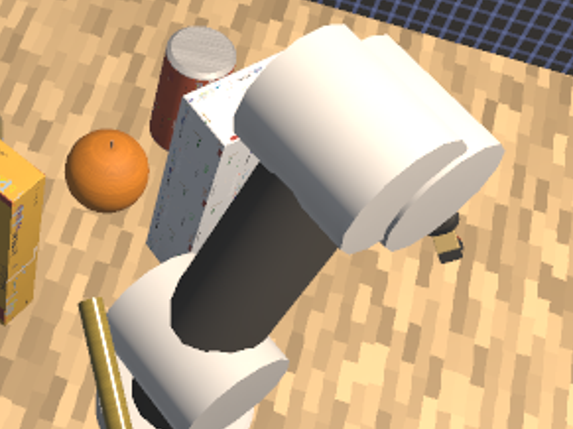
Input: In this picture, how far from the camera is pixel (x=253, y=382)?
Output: ~86.6 cm.
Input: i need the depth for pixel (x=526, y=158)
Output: ~124.9 cm.
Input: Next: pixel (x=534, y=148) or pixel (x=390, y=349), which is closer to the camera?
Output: Pixel (x=390, y=349).
